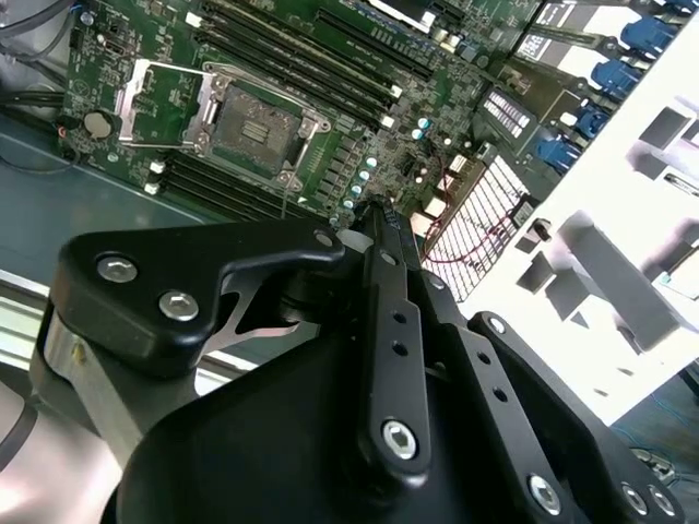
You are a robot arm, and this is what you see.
**Question:** How much distance separates the camera from the surface at (322, 43)? A rough figure will do.
**Answer:** 30 centimeters.

**Question:** How far from the surface at (322, 43) is the surface at (400, 251)? A rough figure will do.
**Answer:** 23 centimeters.

**Question:** dist the surface at (567, 180) to the surface at (320, 433)? A rough figure will do.
**Answer:** 18 centimeters.

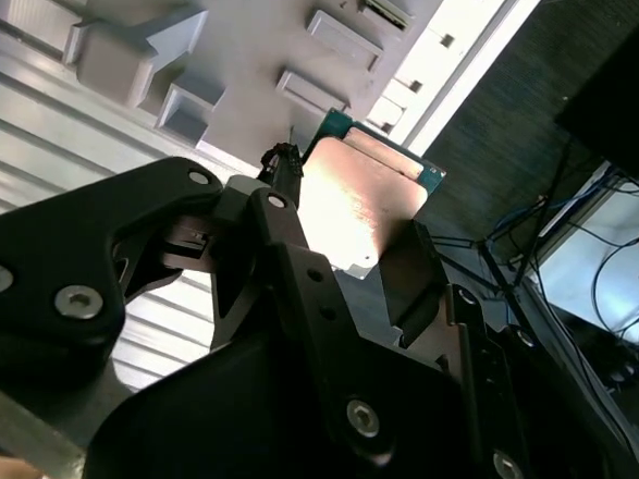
**Question:** How much distance separates the camera from the surface at (427, 255)? A rough figure will do.
**Answer:** 14 centimeters.

**Question:** How far from the surface at (427, 255) is the surface at (623, 364)? A rough figure will do.
**Answer:** 198 centimeters.

**Question:** dist the surface at (603, 4) to the surface at (499, 163)? A rough figure will do.
**Answer:** 45 centimeters.

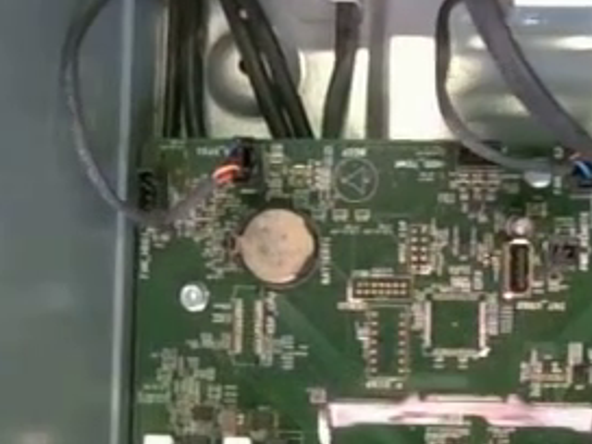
**Question:** How much distance separates the camera from the surface at (196, 94)? A rough figure will do.
**Answer:** 27 centimeters.

**Question:** How far from the surface at (196, 94) is the surface at (255, 20)? A rough figure will do.
**Answer:** 3 centimeters.

**Question:** dist the surface at (425, 33) to the surface at (218, 142)? A rough figure will do.
**Answer:** 7 centimeters.

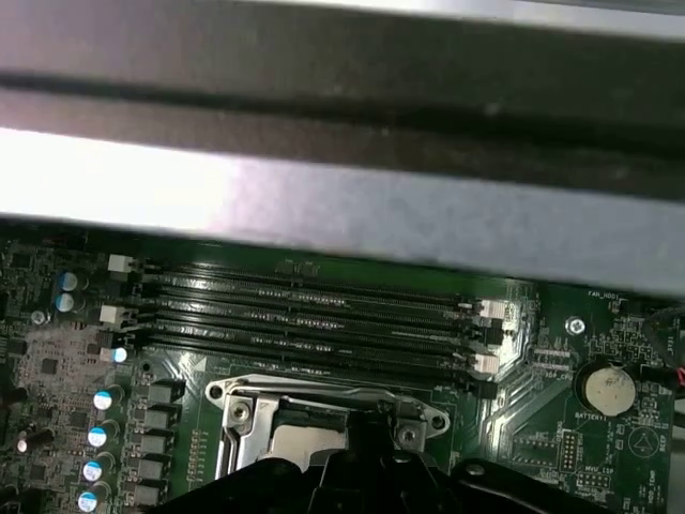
**Question:** How much distance separates the camera from the surface at (434, 310)? A rough figure will do.
**Answer:** 18 centimeters.

**Question:** How far from the surface at (515, 299) is the surface at (167, 342)? A rough figure will do.
**Answer:** 15 centimeters.

**Question:** dist the surface at (598, 229) to the surface at (512, 306)? A rough figure will do.
**Answer:** 16 centimeters.

